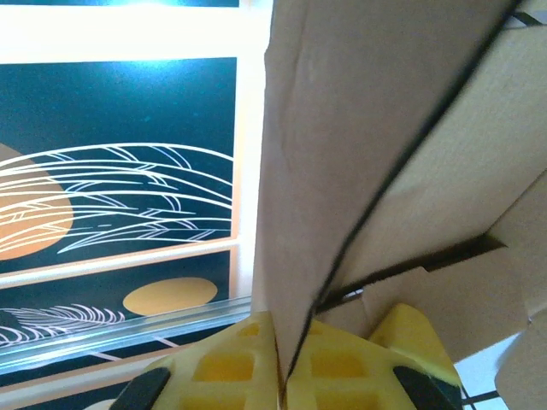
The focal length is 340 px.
Say how much deeper the spot at <23, 330> sits than the spot at <220, 25>. Give it in m.
about 0.334 m
For this photo, is the spot at <226, 13> or the spot at <121, 256> closer to the camera?
the spot at <226, 13>
Estimate the camera's range to the spot at <198, 331>. Give it in m.
about 0.732 m
